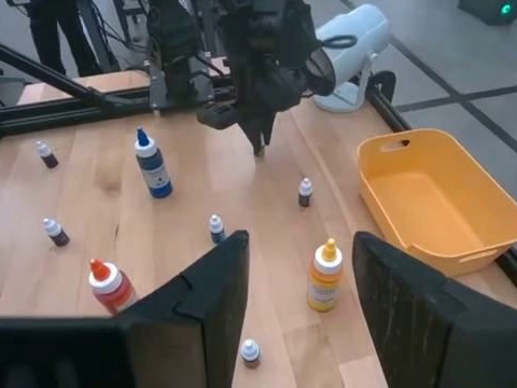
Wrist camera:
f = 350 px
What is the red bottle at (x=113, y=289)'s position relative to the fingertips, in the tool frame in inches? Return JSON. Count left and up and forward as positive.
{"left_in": 7, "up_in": -6, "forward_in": 7}
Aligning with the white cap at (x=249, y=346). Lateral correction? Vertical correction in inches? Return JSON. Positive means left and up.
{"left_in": 1, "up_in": -8}
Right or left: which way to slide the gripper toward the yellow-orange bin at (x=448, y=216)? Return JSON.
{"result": "right"}
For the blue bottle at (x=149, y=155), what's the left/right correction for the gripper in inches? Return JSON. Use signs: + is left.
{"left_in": 7}
